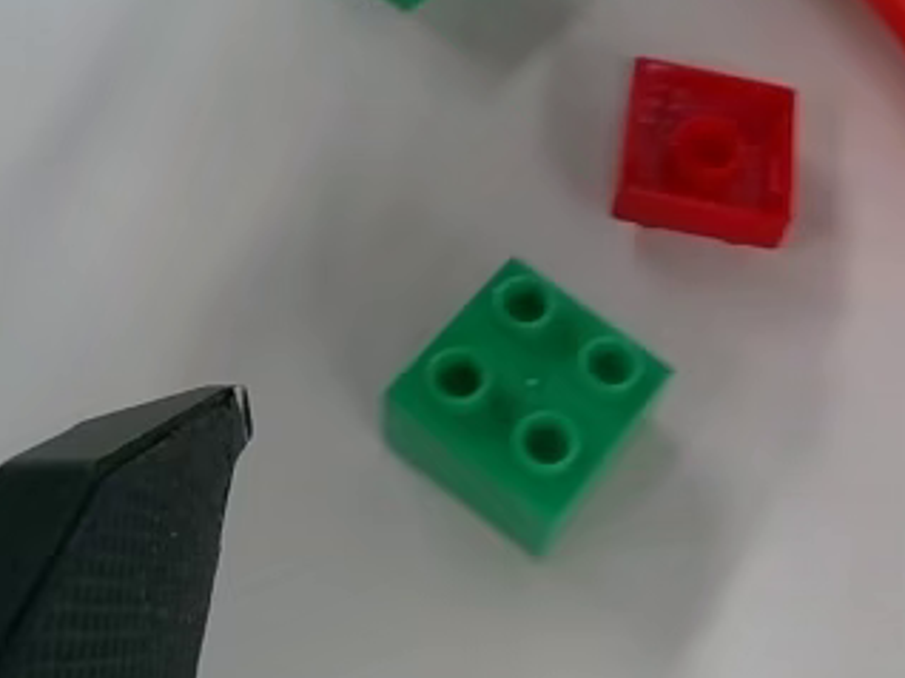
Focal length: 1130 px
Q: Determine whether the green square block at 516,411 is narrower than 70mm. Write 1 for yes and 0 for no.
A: 1
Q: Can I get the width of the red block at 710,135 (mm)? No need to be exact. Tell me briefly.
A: Just about 32mm.
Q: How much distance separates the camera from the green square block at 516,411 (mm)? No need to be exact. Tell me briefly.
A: The depth is 174mm.
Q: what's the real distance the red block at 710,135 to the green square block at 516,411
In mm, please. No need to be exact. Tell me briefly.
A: It's about 73mm.
